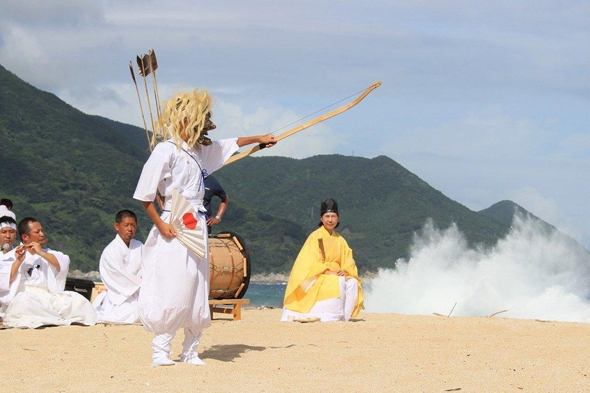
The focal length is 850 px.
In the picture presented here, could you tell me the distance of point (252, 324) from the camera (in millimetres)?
9789

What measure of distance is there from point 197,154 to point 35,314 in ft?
12.1

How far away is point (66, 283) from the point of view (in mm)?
10914

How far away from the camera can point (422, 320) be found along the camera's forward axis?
33.8 ft

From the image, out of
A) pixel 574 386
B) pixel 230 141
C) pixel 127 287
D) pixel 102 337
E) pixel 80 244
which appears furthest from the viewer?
pixel 80 244

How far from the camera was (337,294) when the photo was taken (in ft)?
34.2

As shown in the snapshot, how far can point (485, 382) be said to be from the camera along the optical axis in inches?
220

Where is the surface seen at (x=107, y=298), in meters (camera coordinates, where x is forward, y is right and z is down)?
(10.13, -2.24, 1.22)

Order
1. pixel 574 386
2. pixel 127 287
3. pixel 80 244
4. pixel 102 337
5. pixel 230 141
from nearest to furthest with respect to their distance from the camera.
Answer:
1. pixel 574 386
2. pixel 230 141
3. pixel 102 337
4. pixel 127 287
5. pixel 80 244

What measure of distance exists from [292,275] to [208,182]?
1582mm

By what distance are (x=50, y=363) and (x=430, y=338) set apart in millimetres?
3562

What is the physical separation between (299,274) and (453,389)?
540 centimetres

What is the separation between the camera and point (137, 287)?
33.0 ft

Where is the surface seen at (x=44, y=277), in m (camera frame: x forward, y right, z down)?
(9.54, -2.82, 0.91)

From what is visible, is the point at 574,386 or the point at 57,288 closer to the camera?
the point at 574,386

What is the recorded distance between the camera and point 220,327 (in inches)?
369

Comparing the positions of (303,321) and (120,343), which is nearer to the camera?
(120,343)

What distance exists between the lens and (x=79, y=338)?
820 cm

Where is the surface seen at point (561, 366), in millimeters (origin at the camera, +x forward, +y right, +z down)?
(6363, 1997, 1276)

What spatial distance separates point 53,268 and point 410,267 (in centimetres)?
3153

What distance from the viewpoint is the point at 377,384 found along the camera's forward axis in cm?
549

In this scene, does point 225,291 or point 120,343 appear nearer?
point 120,343

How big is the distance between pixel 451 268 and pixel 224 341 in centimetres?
4788
